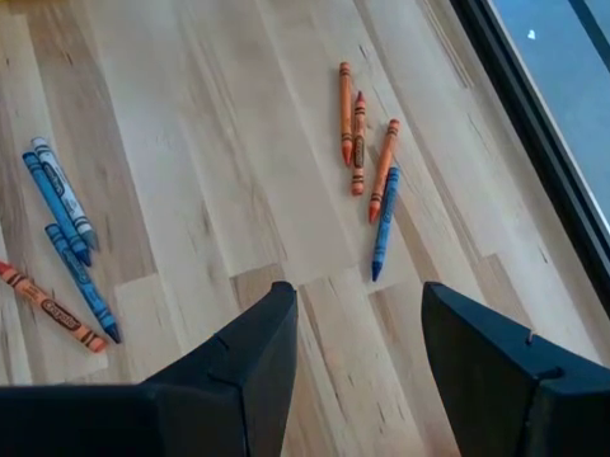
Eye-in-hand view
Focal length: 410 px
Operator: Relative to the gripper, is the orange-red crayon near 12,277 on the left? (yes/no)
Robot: yes
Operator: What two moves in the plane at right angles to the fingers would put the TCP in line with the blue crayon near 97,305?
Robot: left: 6.3 inches; down: 3.3 inches
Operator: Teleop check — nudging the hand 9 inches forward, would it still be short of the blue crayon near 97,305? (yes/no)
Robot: no
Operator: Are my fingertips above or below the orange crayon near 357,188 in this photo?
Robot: below
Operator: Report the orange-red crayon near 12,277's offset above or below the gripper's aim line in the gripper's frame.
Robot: down: 2.6 inches
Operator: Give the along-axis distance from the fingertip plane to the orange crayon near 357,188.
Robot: about 8.4 inches
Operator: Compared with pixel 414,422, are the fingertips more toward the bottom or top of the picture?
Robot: top
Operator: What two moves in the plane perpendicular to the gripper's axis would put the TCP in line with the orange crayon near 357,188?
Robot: right: 0.5 inches; down: 1.1 inches
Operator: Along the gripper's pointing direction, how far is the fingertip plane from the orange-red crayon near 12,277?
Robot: about 5.4 inches
